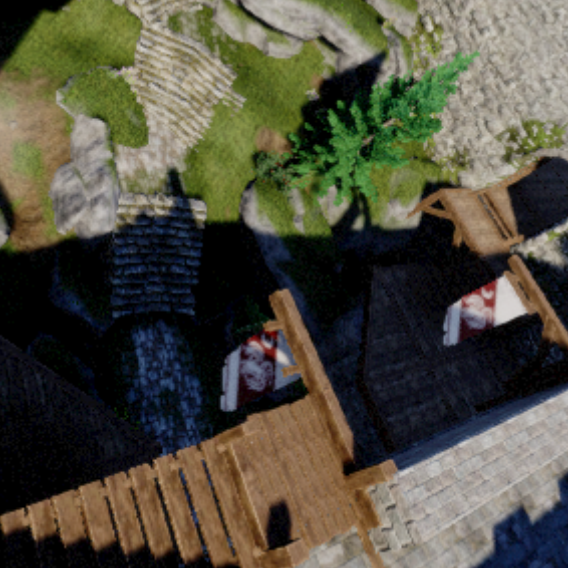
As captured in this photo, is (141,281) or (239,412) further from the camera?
(239,412)

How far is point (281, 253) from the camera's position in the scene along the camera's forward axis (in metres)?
25.3

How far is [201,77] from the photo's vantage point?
80.3 feet

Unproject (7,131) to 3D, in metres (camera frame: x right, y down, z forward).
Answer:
(-9.60, -5.23, 20.49)

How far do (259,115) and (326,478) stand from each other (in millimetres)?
17212

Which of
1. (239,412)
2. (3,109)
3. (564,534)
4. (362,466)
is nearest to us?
(362,466)

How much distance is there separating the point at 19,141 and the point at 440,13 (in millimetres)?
20815

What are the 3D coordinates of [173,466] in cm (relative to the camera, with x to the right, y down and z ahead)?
(-177, 265, 1042)

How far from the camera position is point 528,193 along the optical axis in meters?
35.5

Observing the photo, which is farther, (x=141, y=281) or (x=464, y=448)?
(x=141, y=281)

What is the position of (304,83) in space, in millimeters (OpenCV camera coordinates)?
(855, -8848, 27507)

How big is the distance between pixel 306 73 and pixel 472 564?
19.9 m

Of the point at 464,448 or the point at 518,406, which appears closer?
the point at 464,448

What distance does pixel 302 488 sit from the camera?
11.3 meters

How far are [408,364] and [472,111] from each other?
1247cm

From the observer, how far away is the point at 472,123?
100ft

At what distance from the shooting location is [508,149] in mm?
30218

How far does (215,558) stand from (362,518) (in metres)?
2.90

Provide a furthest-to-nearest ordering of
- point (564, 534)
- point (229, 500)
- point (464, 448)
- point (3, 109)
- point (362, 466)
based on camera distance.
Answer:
point (3, 109)
point (564, 534)
point (464, 448)
point (362, 466)
point (229, 500)

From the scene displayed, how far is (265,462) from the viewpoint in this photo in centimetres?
1100

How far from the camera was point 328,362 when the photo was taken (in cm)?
2575

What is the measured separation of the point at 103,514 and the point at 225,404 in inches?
190

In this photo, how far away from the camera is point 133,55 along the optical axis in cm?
2309
